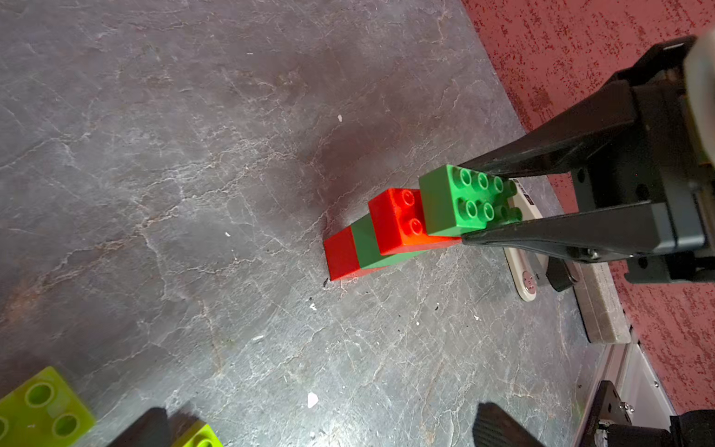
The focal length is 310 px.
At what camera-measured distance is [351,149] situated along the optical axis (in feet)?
1.043

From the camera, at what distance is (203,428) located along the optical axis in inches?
5.78

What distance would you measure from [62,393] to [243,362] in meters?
0.089

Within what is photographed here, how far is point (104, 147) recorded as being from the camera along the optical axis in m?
0.177

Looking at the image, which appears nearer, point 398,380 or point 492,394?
point 398,380

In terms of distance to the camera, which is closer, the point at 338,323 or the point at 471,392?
the point at 338,323

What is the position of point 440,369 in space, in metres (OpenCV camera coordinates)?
(0.075, 0.127, 0.294)

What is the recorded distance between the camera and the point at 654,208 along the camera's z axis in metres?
0.150

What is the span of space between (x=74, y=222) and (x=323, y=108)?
0.223 meters

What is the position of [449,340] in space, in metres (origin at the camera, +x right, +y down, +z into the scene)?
(0.088, 0.109, 0.315)

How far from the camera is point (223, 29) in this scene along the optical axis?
266mm

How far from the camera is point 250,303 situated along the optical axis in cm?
20.3

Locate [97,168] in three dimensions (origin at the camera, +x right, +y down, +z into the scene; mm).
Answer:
(-154, -31, 171)

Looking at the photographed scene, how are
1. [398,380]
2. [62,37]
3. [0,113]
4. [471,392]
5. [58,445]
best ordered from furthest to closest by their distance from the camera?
[471,392]
[398,380]
[62,37]
[0,113]
[58,445]

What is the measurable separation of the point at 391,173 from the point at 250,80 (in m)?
0.163

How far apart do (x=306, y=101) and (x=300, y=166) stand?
0.069 m

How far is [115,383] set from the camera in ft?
0.472

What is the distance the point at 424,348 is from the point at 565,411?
0.819 ft

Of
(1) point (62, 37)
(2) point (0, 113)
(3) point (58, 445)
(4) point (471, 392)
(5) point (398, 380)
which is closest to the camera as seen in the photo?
(3) point (58, 445)

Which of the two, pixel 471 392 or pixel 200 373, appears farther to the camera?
pixel 471 392

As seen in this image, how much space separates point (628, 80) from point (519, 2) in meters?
0.578

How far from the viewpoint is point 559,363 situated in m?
0.436

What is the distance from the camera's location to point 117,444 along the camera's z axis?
68 millimetres
